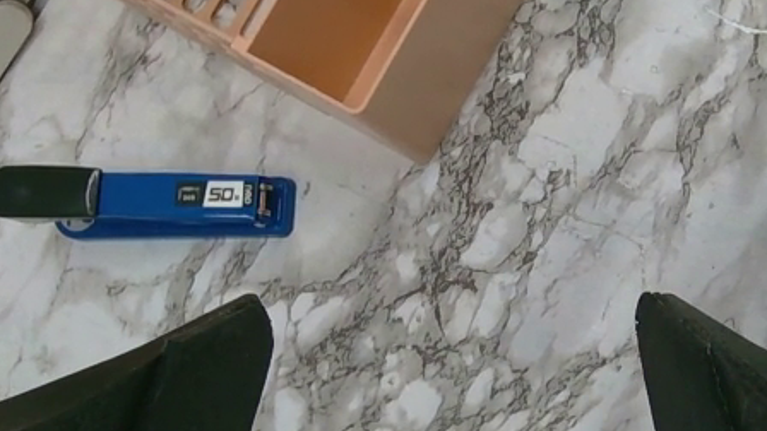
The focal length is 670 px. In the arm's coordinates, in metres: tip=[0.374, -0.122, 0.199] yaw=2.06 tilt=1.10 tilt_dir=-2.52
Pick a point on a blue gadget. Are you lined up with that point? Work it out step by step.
Blue gadget: pixel (156, 200)
Going straight down, the gripper lands at: (561, 341)
Gap right in the image ~ -0.193 m
Gap up in the image ~ 0.070 m
Image right, in the arm's axes = (cos(yaw), sin(yaw)) = (cos(2.06), sin(2.06)) = (-0.470, 0.883)
Image up, in the arm's axes = (-sin(yaw), cos(yaw)) = (-0.883, -0.470)
Move = gap right * image right + gap up * image up = -0.193 * (-0.470, 0.883) + 0.070 * (-0.883, -0.470) = (0.029, -0.203) m
New position = tip + move = (0.374, -0.122) + (0.029, -0.203) = (0.403, -0.325) m
Length of the move = sqrt(0.029**2 + (-0.203)**2) = 0.205 m
Lined up (within 0.02 m)? 0.205 >= 0.02, so no
